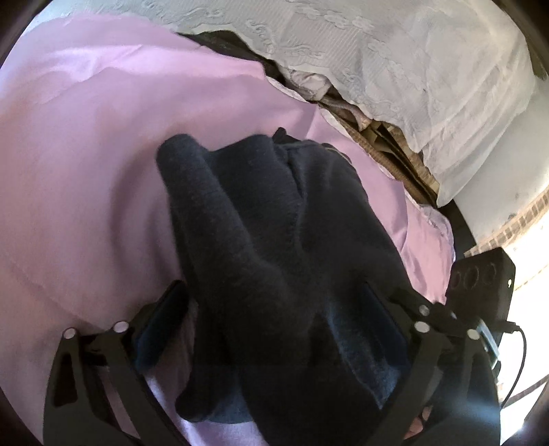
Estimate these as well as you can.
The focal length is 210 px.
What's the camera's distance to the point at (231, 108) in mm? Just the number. 187
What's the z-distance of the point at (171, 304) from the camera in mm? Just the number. 85
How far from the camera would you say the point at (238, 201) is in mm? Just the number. 128
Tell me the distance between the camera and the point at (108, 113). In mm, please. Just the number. 98
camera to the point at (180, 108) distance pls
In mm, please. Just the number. 145
